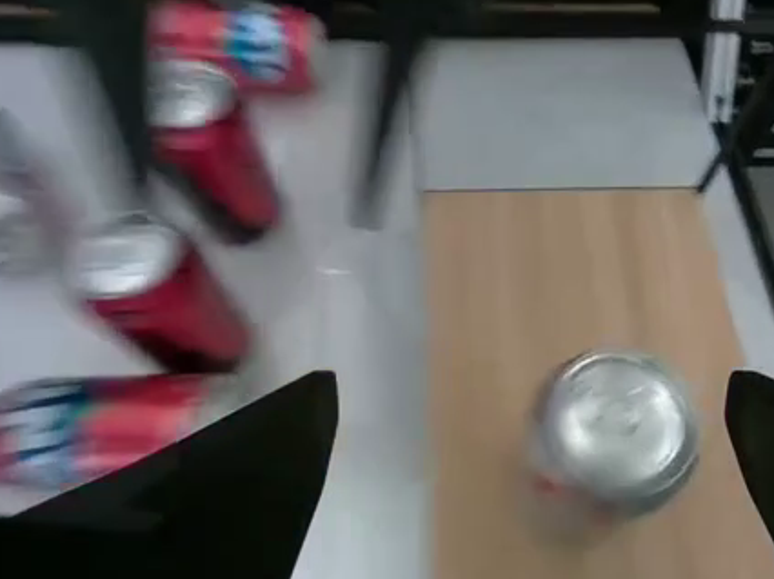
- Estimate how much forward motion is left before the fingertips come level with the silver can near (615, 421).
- 8.9 cm
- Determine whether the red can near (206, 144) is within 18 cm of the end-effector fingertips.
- no
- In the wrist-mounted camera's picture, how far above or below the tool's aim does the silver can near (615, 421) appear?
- 6.2 cm down
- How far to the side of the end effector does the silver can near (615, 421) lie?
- 4.2 cm right
